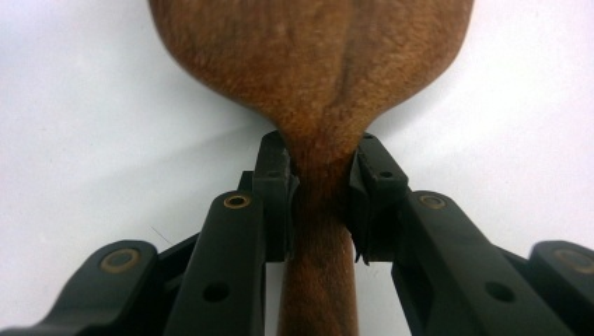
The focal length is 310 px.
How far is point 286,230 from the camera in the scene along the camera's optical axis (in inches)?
3.09

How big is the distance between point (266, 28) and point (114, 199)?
77 millimetres

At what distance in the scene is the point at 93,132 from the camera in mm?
101

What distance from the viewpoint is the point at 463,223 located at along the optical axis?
0.07 meters

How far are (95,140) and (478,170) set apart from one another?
0.455ft

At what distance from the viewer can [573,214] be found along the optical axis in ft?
0.41

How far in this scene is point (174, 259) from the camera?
6.8cm

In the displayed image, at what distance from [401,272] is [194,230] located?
0.233 feet

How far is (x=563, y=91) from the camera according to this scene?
116 mm

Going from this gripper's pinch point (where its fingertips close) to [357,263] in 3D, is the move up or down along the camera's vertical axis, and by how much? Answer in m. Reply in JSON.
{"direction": "down", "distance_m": 0.035}

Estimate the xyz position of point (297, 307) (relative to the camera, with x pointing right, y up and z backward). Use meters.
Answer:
(0.000, -0.039, -0.085)

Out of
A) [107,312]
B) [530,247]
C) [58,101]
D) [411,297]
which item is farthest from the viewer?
[530,247]

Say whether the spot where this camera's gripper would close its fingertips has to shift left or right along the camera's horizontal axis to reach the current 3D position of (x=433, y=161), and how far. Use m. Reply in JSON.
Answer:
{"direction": "right", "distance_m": 0.042}

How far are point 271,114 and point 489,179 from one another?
91 millimetres

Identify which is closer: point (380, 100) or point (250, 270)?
point (250, 270)

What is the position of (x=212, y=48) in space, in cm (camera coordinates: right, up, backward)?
(-2.1, 3.0, -7.7)

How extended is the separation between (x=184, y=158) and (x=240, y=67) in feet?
0.14

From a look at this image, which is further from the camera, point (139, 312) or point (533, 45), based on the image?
point (533, 45)

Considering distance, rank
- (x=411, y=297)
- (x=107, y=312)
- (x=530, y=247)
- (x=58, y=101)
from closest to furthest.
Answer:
(x=107, y=312) → (x=411, y=297) → (x=58, y=101) → (x=530, y=247)

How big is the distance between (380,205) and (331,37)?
4.5 centimetres

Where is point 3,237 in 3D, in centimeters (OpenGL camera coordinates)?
(-9.9, -2.3, -10.2)

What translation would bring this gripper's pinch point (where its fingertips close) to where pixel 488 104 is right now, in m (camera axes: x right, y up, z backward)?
(0.062, 0.026, -0.002)

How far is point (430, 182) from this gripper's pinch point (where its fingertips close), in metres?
0.04

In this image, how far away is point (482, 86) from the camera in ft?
0.37

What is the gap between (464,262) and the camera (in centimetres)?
5.4

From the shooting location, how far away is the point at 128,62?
0.325 ft

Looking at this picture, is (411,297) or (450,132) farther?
(450,132)
